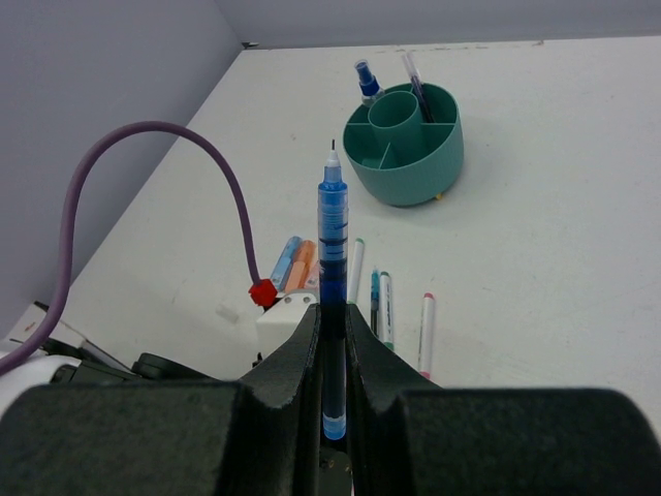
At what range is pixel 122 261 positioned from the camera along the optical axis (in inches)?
28.71

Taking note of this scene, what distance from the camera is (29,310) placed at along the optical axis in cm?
73.9

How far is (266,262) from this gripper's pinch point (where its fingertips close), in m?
0.464

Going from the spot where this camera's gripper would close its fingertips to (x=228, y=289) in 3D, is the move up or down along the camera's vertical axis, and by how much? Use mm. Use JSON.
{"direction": "down", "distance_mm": 35}

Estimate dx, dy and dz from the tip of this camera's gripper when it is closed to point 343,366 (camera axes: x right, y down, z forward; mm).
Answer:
(3, 21, -7)

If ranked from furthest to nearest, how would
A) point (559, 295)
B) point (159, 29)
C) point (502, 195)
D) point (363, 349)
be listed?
point (159, 29) > point (502, 195) > point (559, 295) > point (363, 349)

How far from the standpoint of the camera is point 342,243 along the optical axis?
0.426 ft

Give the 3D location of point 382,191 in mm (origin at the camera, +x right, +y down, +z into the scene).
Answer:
(57, -81, 529)

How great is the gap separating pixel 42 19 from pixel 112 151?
0.762ft

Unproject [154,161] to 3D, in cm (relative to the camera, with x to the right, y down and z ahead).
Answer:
(-40.2, -20.1, 88.0)

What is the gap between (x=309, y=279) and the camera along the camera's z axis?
0.542 metres

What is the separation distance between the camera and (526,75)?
59.6cm

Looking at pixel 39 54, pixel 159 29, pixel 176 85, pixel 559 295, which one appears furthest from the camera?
pixel 176 85

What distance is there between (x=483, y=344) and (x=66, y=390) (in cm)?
44.5

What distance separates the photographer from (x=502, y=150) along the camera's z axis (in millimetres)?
547

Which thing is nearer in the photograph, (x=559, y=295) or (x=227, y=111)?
(x=559, y=295)

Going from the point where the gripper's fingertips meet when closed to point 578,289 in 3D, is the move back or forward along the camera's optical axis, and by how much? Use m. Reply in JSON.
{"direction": "forward", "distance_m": 0.276}

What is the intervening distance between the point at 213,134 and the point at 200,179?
0.116m

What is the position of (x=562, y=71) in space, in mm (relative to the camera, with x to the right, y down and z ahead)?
(320, -261, 575)

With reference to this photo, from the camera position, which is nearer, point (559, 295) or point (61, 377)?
point (61, 377)

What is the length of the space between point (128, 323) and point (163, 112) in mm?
477

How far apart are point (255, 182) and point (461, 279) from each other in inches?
15.51

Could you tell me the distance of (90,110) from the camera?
2.460ft

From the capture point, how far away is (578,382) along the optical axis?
1.260ft

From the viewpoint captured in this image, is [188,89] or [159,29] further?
[188,89]

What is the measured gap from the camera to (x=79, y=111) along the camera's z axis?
2.413ft

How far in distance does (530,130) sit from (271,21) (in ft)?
2.078
